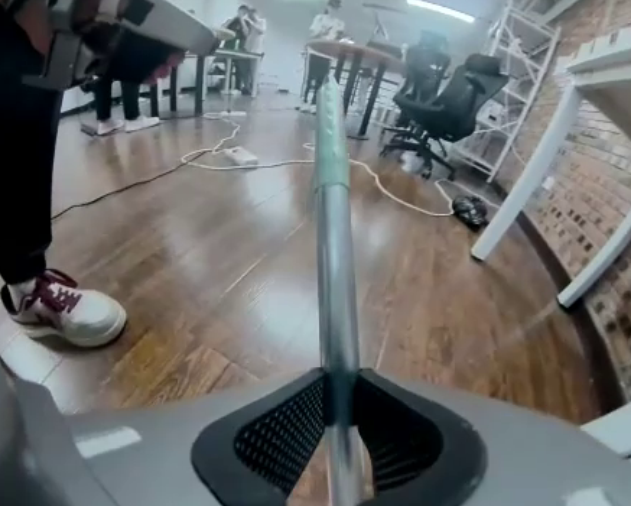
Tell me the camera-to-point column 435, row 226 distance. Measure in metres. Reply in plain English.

0.833 m.

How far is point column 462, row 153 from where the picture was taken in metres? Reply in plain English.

The depth is 2.060 m.

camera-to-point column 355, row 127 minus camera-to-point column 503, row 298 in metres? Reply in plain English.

That's about 1.777 m.

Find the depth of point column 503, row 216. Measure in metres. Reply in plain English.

Somewhere near 0.589 m.

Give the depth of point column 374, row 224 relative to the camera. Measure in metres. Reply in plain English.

Approximately 0.739 m.

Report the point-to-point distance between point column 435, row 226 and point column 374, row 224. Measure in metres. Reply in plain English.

Estimated: 0.312 m.

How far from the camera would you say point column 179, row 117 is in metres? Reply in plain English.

Depth: 1.566 m.

